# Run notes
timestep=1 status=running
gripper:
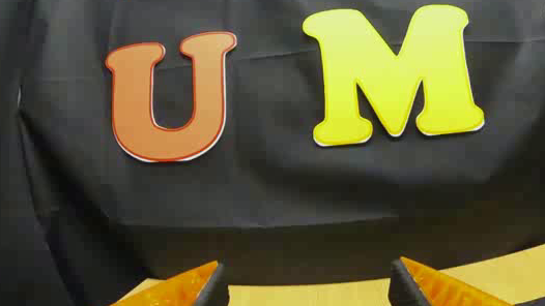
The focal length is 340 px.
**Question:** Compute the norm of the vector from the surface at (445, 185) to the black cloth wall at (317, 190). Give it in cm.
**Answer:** Best guess: 24.3 cm.

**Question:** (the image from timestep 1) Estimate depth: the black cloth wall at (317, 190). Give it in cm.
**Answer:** That's 58.4 cm.

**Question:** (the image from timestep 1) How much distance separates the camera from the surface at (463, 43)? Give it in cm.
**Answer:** 53.4 cm.

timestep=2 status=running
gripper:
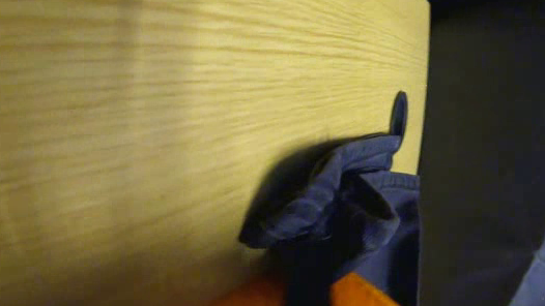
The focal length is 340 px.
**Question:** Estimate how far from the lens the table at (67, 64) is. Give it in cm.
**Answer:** 5.6 cm from the camera.

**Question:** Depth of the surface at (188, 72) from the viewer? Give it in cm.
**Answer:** 8.2 cm.

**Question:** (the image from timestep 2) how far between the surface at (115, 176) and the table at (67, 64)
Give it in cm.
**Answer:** Looks like 3.1 cm.

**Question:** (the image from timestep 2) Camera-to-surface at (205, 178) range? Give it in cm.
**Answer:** Approximately 9.6 cm.

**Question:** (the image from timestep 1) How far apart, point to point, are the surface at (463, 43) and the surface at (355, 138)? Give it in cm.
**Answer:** Straight line: 30.9 cm.

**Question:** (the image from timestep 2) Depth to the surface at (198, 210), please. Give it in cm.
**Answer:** Depth: 9.6 cm.

